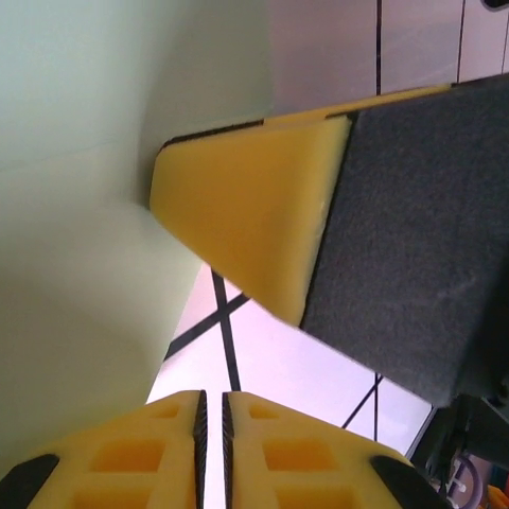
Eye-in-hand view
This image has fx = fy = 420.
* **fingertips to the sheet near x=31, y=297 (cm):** 4.6
